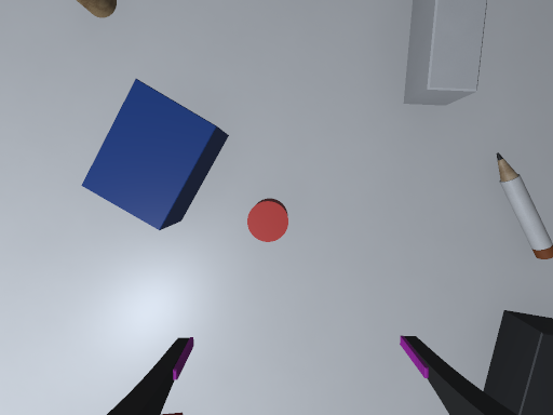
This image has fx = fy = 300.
Tell me how far into the scene the cylinder at 268,219 sits, measured from the camera. Use meters. -> The depth is 0.223 metres.
How far does the block at 154,157 lie from the point of view of this shot, in meters? -> About 0.203 metres.
depth from camera for the point at 274,409
Use meters. -> Somewhere near 0.270 metres.
Is distance camera to the point at 118,34 smaller than 0.1 metres? Answer yes or no. -> no
Which is the more distant of the point at 88,291 and the point at 158,182? -> the point at 88,291
Which is nearer to us in this shot, the point at 439,39 or the marker at 525,210? -> The point at 439,39 is closest.
For this image, determine the depth of the point at 243,78. Use meters. -> The camera is 0.241 metres from the point at 243,78.
I want to know how far the point at 395,189 is from the camera. Use meters. -> About 0.248 metres from the camera.
